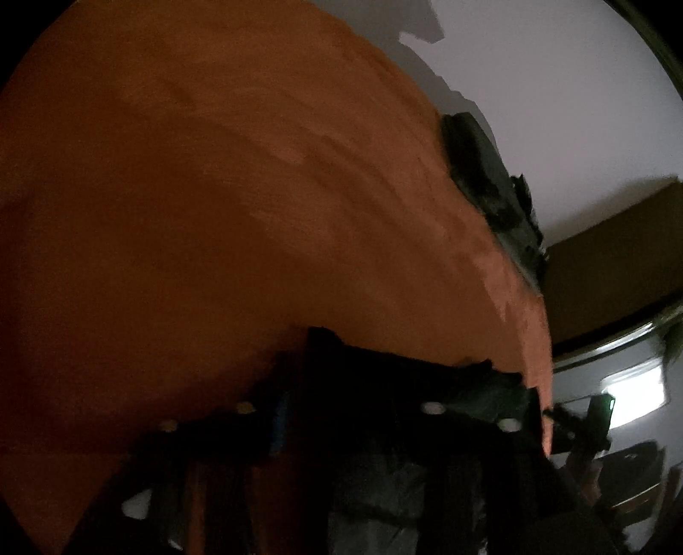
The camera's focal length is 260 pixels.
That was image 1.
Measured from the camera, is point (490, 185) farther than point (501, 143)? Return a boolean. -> false
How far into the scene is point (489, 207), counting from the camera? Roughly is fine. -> Estimated at 16 in.
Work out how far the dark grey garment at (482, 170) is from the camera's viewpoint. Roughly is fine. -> Looks like 15 in.
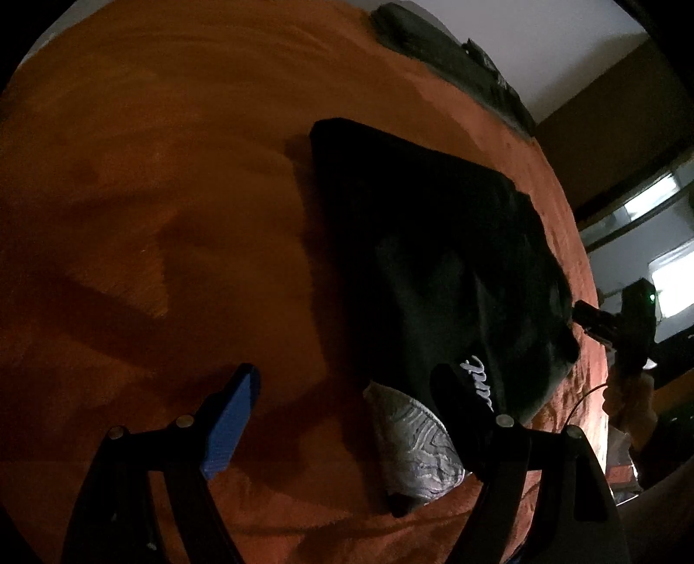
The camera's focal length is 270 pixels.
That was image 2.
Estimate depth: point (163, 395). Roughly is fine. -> Its depth is about 4 in.
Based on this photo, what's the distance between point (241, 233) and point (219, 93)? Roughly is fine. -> That's roughly 5 in.
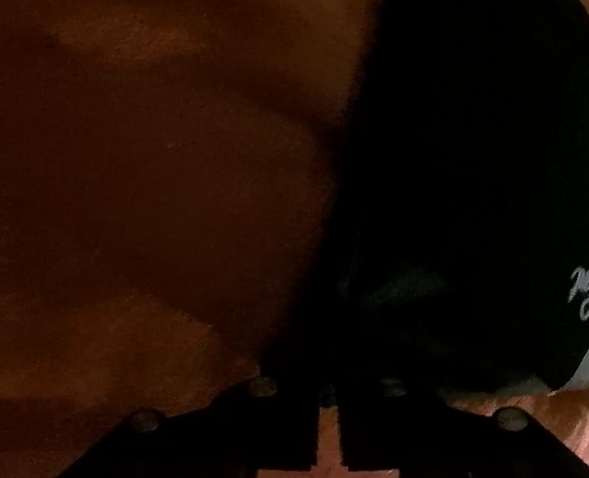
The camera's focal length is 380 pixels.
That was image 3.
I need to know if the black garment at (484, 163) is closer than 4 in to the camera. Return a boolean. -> false
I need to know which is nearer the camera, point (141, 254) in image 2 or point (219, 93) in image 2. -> Point (141, 254) in image 2, by the look of it.
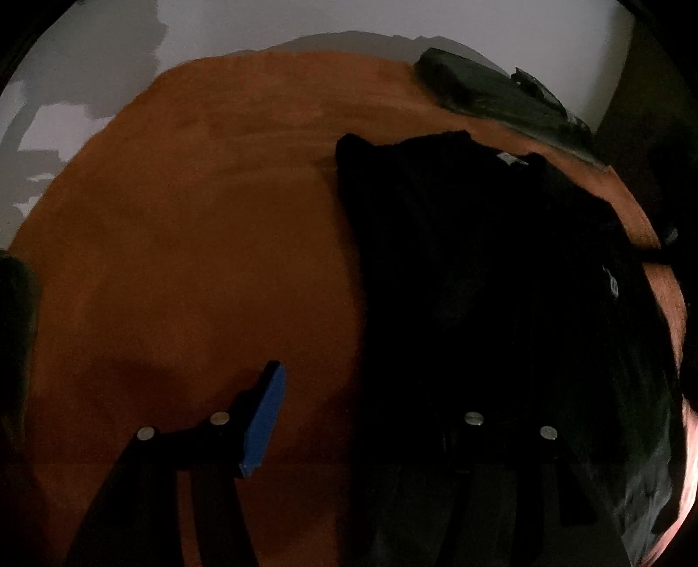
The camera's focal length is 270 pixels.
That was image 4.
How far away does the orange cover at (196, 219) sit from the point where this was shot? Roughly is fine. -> Estimated at 8 in.
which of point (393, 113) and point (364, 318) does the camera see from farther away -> That's point (393, 113).
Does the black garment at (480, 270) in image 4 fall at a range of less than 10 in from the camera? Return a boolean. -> true
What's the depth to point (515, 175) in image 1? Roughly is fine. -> Its depth is about 35 in.
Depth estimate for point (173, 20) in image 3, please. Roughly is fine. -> That's 4 in.
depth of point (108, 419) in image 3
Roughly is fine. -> Point (108, 419) in image 3 sits about 5 in away.
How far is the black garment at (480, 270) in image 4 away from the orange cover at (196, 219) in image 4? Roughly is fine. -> I'd say 9 in.
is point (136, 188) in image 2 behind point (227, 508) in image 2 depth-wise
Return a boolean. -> true
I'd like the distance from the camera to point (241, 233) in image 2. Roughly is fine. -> Point (241, 233) in image 2 sits about 5 in away.
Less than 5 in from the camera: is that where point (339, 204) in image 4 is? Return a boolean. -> false
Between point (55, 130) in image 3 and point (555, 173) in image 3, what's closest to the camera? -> The closer one is point (55, 130) in image 3.
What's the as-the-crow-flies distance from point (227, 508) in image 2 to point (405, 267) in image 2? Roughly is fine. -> Somewhere around 6 in.
